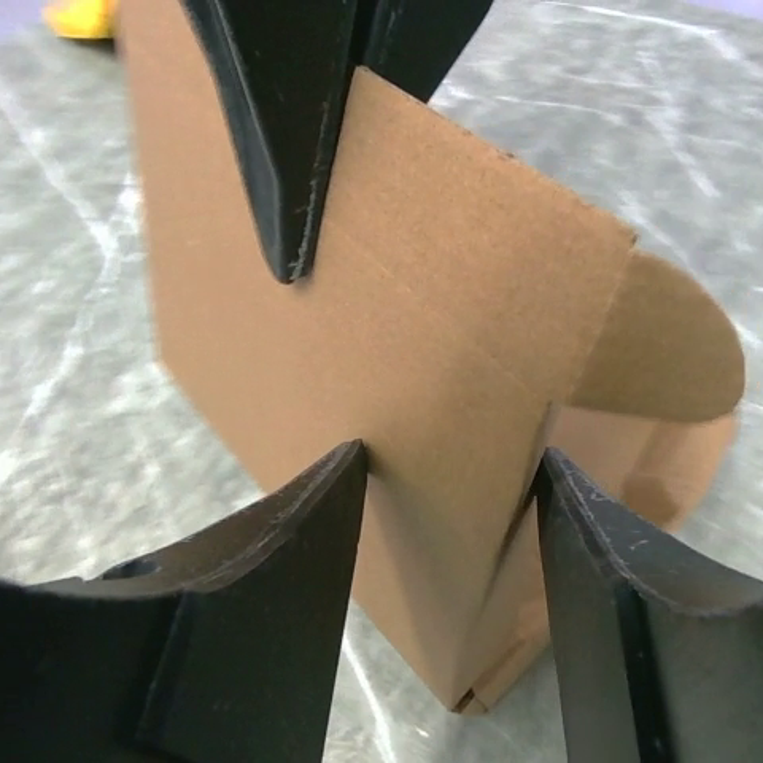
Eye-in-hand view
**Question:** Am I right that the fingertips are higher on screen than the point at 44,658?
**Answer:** yes

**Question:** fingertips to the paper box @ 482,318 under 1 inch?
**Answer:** no

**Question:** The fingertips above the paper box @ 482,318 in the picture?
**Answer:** no

